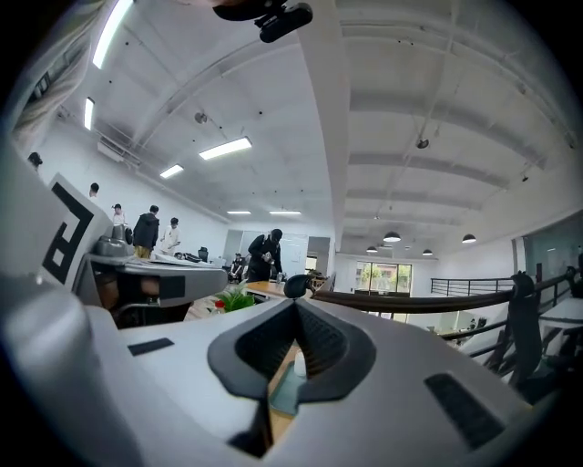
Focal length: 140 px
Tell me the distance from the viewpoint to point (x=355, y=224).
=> 6.26 meters from the camera.
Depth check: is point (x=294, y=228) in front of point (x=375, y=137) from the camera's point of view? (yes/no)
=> No.
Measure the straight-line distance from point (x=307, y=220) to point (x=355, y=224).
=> They're about 2.38 meters apart.
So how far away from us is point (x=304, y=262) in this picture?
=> About 5.43 meters from the camera.
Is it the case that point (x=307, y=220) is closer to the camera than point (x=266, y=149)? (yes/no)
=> No.
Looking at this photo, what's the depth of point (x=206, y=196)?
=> Close to 5.93 meters.
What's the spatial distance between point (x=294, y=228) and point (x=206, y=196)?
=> Best guess: 4.55 meters.
